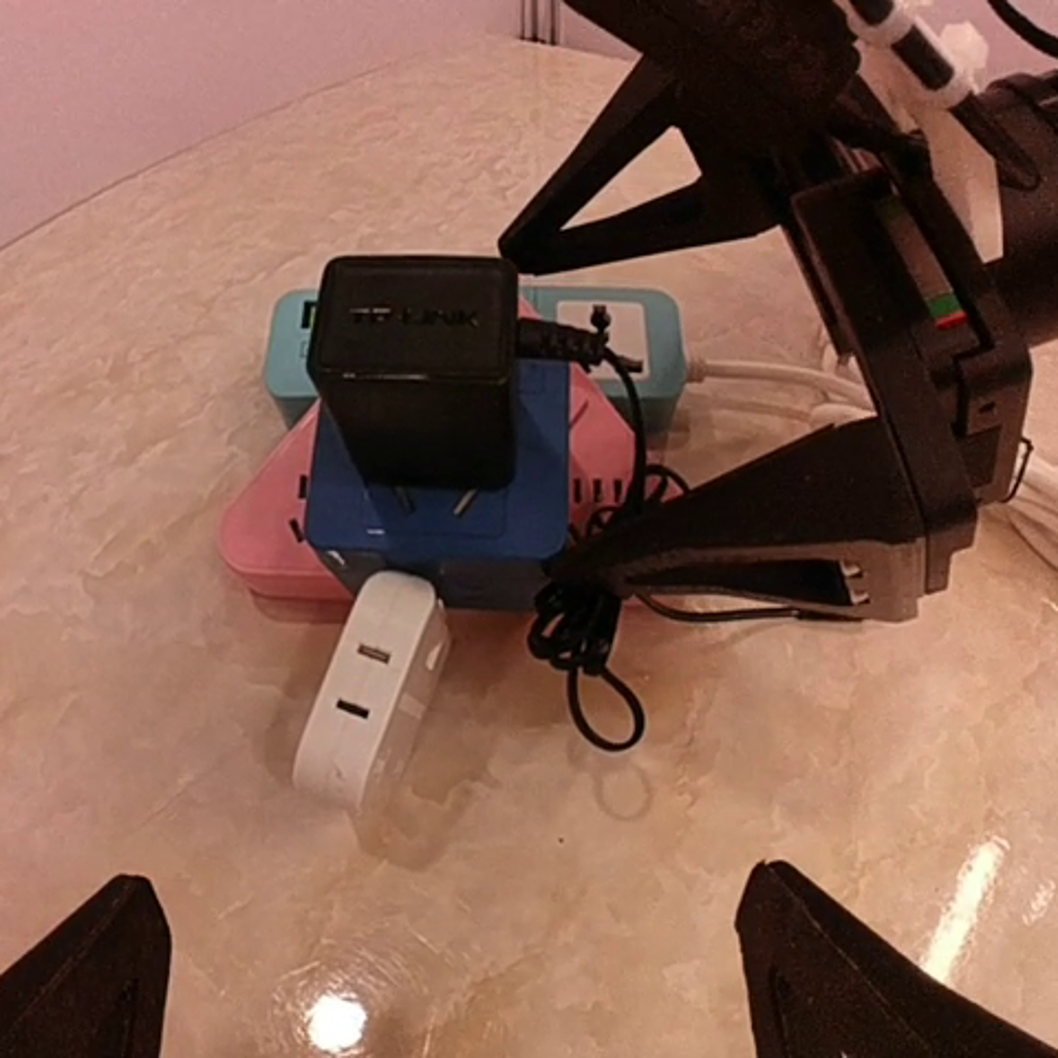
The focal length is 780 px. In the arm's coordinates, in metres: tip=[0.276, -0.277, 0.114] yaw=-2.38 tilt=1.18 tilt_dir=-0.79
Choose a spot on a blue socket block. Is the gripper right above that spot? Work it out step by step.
Blue socket block: at (463, 532)
Where the gripper would land: (475, 1004)
Error right in the picture ~ 0.003 m
Error up in the picture ~ 0.087 m
Picture right, in the arm's axes = (cos(yaw), sin(yaw)) = (cos(-2.38), sin(-2.38)) = (-0.724, -0.690)
Picture up, in the arm's axes = (-sin(yaw), cos(yaw)) = (0.690, -0.724)
Move = error right * picture right + error up * picture up = 0.003 * (-0.724, -0.690) + 0.087 * (0.690, -0.724) = (0.058, -0.065) m
Goal = tip + move = (0.276, -0.277) + (0.058, -0.065) = (0.334, -0.342) m
Distance to move = sqrt(0.058**2 + (-0.065)**2) = 0.087 m
Lined up (within 0.02 m)? 0.087 >= 0.02, so no
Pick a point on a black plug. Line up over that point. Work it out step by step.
Black plug: at (417, 395)
Where the gripper would land: (475, 1004)
Error right in the picture ~ -0.003 m
Error up in the picture ~ 0.081 m
Picture right, in the arm's axes = (cos(yaw), sin(yaw)) = (cos(-2.38), sin(-2.38)) = (-0.724, -0.690)
Picture up, in the arm's axes = (-sin(yaw), cos(yaw)) = (0.690, -0.724)
Move = error right * picture right + error up * picture up = -0.003 * (-0.724, -0.690) + 0.081 * (0.690, -0.724) = (0.058, -0.057) m
Goal = tip + move = (0.276, -0.277) + (0.058, -0.057) = (0.334, -0.334) m
Distance to move = sqrt(0.058**2 + (-0.057)**2) = 0.081 m
Lined up to begin with (within 0.02 m)? 0.081 >= 0.02, so no
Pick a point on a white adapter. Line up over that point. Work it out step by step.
White adapter: at (373, 688)
Where the gripper would land: (475, 1004)
Error right in the picture ~ -0.017 m
Error up in the picture ~ 0.058 m
Picture right, in the arm's axes = (cos(yaw), sin(yaw)) = (cos(-2.38), sin(-2.38)) = (-0.724, -0.690)
Picture up, in the arm's axes = (-sin(yaw), cos(yaw)) = (0.690, -0.724)
Move = error right * picture right + error up * picture up = -0.017 * (-0.724, -0.690) + 0.058 * (0.690, -0.724) = (0.052, -0.030) m
Goal = tip + move = (0.276, -0.277) + (0.052, -0.030) = (0.328, -0.307) m
Distance to move = sqrt(0.052**2 + (-0.030)**2) = 0.060 m
Lined up to begin with (within 0.02 m)? 0.060 >= 0.02, so no
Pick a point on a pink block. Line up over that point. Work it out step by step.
Pink block: at (263, 541)
Where the gripper would land: (475, 1004)
Error right in the picture ~ -0.054 m
Error up in the picture ~ 0.120 m
Picture right, in the arm's axes = (cos(yaw), sin(yaw)) = (cos(-2.38), sin(-2.38)) = (-0.724, -0.690)
Picture up, in the arm's axes = (-sin(yaw), cos(yaw)) = (0.690, -0.724)
Move = error right * picture right + error up * picture up = -0.054 * (-0.724, -0.690) + 0.120 * (0.690, -0.724) = (0.122, -0.050) m
Goal = tip + move = (0.276, -0.277) + (0.122, -0.050) = (0.398, -0.327) m
Distance to move = sqrt(0.122**2 + (-0.050)**2) = 0.132 m
Lined up to begin with (within 0.02 m)? 0.132 >= 0.02, so no
